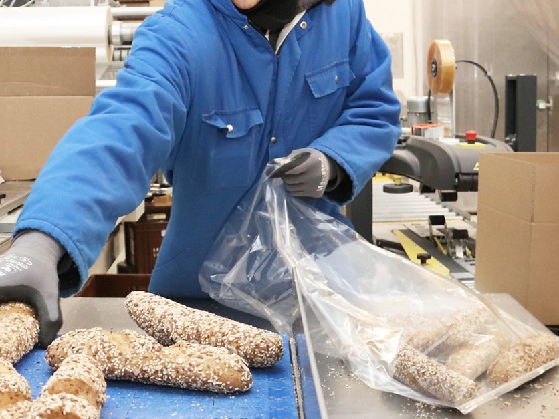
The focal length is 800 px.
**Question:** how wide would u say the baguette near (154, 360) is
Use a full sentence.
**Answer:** The physical width of the baguette near (154, 360) comes out to 5.4 cm.

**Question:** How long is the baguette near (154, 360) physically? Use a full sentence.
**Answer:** In the real world, the longest dimension of the baguette near (154, 360) is about 26.7 cm.

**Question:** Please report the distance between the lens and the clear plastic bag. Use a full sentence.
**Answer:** The camera sees the clear plastic bag at a depth of 122.6 cm.

